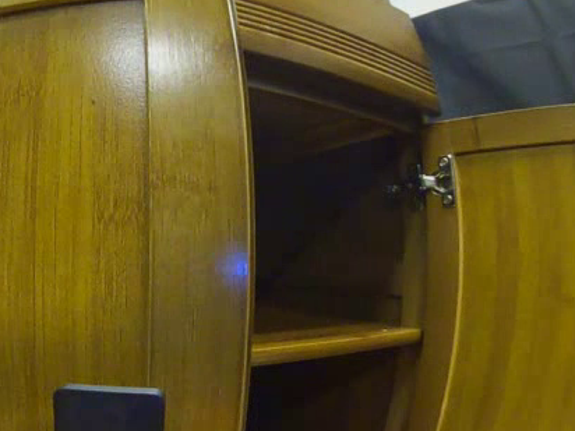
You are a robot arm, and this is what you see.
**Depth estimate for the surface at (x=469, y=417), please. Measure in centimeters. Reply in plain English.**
The estimated depth of the surface at (x=469, y=417) from the camera is 36.2 centimeters.

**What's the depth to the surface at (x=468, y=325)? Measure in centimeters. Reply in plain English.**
The z-distance from the camera to the surface at (x=468, y=325) is 38.4 centimeters.

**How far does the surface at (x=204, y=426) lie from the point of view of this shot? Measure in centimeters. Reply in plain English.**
The depth of the surface at (x=204, y=426) is 14.3 centimeters.

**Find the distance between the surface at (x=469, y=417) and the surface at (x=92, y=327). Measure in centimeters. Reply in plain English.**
The vector from the surface at (x=469, y=417) to the surface at (x=92, y=327) has a length of 37.0 centimeters.

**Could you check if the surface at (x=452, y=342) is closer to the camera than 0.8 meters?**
yep

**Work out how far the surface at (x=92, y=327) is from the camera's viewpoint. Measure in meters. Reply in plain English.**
From the viewpoint of this photo, the surface at (x=92, y=327) is 0.143 meters away.

